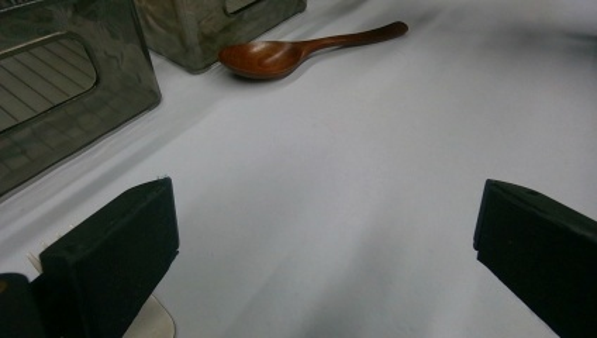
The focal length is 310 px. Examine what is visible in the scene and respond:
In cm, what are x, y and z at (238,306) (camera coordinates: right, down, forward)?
(-2.6, 6.0, 13.3)

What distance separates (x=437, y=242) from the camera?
16.0 cm

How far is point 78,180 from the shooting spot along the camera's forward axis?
6.45 inches

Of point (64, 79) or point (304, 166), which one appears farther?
point (64, 79)

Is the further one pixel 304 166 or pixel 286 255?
pixel 304 166

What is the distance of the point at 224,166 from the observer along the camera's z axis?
0.179 meters

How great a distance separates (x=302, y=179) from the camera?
17.8 cm

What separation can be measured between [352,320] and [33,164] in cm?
17.6

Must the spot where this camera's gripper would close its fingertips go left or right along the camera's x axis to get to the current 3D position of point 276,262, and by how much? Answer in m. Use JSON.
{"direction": "left", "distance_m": 0.020}

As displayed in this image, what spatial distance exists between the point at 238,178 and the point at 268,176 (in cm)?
1.7

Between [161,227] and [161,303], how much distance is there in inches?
2.94

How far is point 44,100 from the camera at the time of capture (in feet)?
0.632

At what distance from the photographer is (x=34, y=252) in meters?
0.140

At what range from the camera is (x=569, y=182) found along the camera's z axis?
0.635 ft

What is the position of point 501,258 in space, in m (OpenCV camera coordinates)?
(0.052, 0.023, 0.078)

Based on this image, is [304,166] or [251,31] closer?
[304,166]

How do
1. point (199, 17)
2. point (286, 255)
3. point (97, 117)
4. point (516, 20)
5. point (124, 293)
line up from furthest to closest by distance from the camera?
point (516, 20)
point (199, 17)
point (97, 117)
point (286, 255)
point (124, 293)

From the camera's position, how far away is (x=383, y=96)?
9.07 inches

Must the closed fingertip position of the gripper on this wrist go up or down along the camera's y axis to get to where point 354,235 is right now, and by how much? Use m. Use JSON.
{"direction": "down", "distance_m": 0.027}

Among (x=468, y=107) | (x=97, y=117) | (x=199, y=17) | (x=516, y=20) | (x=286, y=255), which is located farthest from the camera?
(x=516, y=20)

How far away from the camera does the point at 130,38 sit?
0.538ft

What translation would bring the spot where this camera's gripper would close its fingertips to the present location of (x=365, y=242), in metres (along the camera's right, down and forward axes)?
(0.025, 0.030, 0.043)

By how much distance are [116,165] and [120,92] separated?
42 mm

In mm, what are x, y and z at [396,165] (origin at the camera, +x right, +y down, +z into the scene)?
(61, -2, 190)

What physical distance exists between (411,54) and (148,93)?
217mm

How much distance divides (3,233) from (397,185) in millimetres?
203

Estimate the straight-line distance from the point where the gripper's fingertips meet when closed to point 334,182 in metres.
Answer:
0.066
